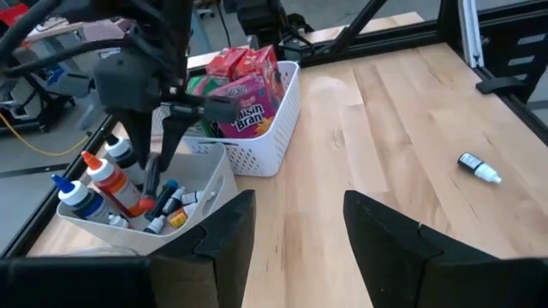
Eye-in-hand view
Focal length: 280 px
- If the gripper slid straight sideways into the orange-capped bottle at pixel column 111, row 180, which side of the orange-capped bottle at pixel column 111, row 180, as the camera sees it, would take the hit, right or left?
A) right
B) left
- A
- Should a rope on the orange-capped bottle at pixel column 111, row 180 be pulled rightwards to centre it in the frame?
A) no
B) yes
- B
